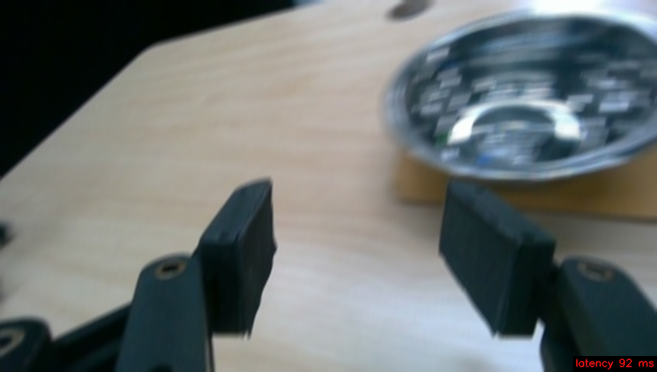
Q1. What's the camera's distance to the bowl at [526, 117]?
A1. 20.2 cm.

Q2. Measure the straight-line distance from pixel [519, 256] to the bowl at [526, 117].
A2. 16.5 cm.

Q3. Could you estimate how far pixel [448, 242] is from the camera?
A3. 9.7 cm.

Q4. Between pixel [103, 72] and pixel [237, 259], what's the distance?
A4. 126.6 cm.

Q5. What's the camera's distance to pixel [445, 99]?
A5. 21.5 cm.

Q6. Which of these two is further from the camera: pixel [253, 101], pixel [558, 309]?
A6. Pixel [253, 101].

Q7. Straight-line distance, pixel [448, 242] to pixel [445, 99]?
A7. 14.3 cm.

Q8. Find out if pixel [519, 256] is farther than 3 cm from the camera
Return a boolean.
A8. True

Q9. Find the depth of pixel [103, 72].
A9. 106.1 cm.

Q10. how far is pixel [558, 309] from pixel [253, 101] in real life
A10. 34.8 cm.

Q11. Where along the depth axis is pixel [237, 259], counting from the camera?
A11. 7.1 cm.

